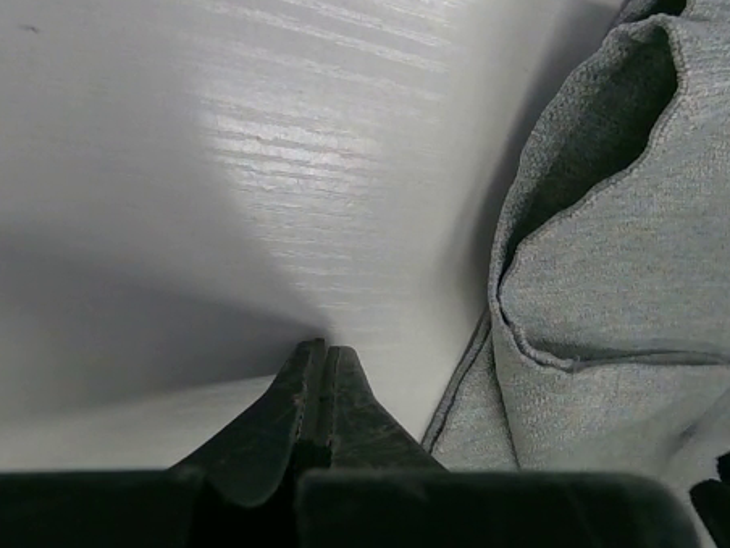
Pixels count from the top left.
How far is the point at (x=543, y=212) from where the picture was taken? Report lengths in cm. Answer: Around 15.1cm.
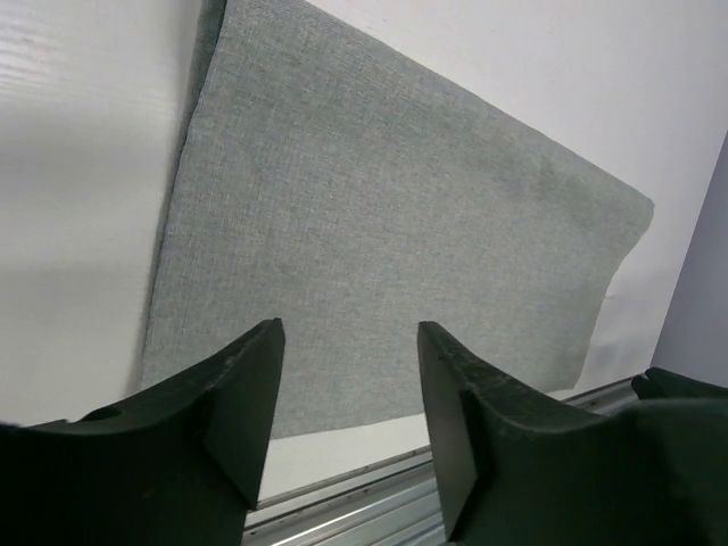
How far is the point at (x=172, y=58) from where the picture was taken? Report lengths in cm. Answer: Around 19.5cm.
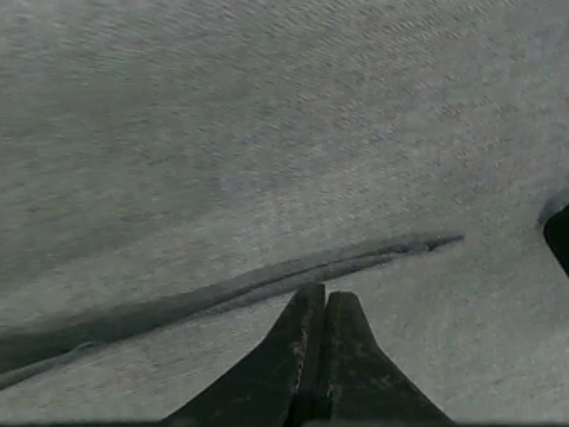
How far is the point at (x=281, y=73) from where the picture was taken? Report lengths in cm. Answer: Around 15.8cm.
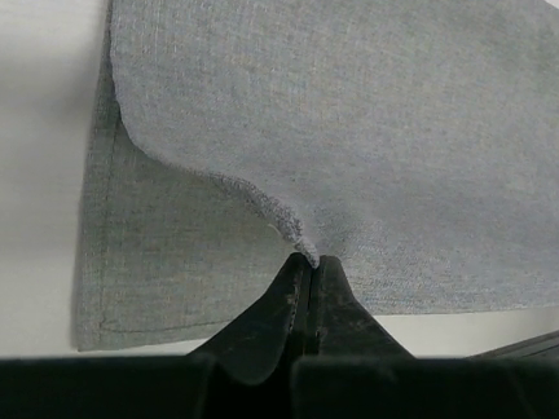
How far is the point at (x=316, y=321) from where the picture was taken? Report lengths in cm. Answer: Around 9.2cm.
